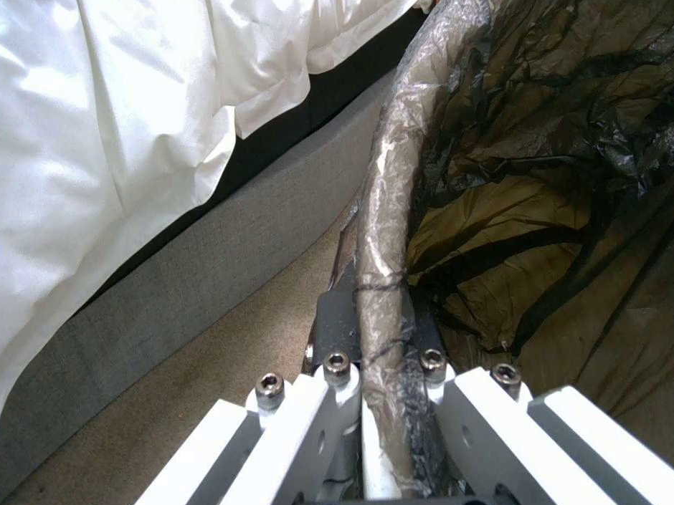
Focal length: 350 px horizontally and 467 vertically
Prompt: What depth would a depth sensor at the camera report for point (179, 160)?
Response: 0.362 m

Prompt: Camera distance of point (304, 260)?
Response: 0.770 m

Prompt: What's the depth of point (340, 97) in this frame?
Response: 0.773 m

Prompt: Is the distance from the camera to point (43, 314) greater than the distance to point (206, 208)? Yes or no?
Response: no

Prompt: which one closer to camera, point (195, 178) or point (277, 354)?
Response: point (195, 178)

